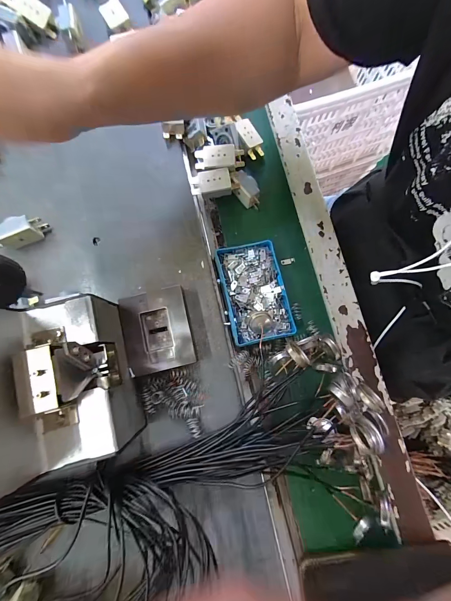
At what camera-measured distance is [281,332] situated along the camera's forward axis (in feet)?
1.046

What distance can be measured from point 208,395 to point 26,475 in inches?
6.17

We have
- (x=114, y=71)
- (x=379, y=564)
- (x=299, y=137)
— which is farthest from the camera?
(x=299, y=137)

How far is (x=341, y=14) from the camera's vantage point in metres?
0.226

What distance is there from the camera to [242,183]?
1.121ft

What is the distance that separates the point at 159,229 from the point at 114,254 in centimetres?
6.0

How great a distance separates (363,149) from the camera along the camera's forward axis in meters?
0.809

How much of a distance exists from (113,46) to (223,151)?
16.9 centimetres

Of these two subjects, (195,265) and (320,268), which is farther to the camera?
(320,268)

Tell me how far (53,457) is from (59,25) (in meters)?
0.474

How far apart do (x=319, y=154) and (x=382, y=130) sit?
0.593 ft

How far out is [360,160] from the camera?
2.789 feet

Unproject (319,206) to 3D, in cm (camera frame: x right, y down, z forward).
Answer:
(12.3, -12.3, 36.3)

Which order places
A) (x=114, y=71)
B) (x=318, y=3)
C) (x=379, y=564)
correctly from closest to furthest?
(x=114, y=71), (x=318, y=3), (x=379, y=564)

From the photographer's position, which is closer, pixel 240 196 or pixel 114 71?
pixel 114 71

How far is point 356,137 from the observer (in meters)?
0.744

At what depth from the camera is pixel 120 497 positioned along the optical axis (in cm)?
23.6

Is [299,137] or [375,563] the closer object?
[375,563]

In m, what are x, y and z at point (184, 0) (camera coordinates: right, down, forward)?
(-0.053, -0.393, 0.365)

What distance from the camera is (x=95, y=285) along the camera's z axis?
310 millimetres

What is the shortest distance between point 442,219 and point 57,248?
396mm

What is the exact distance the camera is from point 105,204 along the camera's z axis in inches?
12.83

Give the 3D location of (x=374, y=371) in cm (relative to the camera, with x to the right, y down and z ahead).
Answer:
(17.4, 8.3, 32.5)
